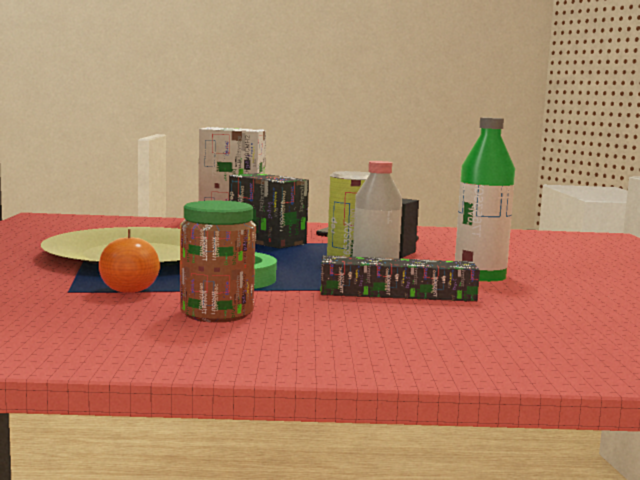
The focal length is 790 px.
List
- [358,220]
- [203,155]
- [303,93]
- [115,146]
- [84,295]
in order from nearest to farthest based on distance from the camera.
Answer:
1. [84,295]
2. [358,220]
3. [203,155]
4. [115,146]
5. [303,93]

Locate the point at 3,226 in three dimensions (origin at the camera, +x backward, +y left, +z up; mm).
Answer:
(-1261, 506, 22)

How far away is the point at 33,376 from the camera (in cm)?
62.1

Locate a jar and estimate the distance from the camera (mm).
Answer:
[217, 261], 766 mm

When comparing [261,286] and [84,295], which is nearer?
[84,295]

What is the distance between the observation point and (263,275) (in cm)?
92.5

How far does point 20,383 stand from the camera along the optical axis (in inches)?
24.15

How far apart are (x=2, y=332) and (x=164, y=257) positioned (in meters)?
0.340

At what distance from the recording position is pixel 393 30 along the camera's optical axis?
4137mm

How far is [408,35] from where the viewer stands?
4193 millimetres

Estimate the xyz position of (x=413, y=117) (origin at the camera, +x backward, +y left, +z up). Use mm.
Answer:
(-4306, -510, 668)

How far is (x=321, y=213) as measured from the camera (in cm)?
409.9

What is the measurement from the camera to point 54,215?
138.6 cm

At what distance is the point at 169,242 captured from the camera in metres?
1.145

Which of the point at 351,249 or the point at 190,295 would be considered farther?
the point at 351,249

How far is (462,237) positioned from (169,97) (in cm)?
276.4

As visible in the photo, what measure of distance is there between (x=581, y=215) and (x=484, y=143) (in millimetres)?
1986

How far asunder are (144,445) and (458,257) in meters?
1.379
